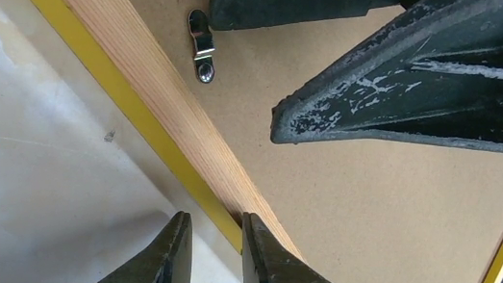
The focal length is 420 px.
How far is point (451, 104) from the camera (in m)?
0.114
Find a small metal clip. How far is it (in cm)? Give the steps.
Position in the image: (198, 21)
Edges: (198, 10), (208, 81)
Size in pixels = √((208 − 198)² + (81 − 10)²) = 72 px
True size ≈ 2.4 cm
Depth = focal length × true size / size in pixels = 420 × 2.4 / 72 = 14.0 cm
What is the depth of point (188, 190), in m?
0.154
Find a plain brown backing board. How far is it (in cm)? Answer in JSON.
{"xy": [393, 210], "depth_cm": 24.1}
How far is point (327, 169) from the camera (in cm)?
19.6
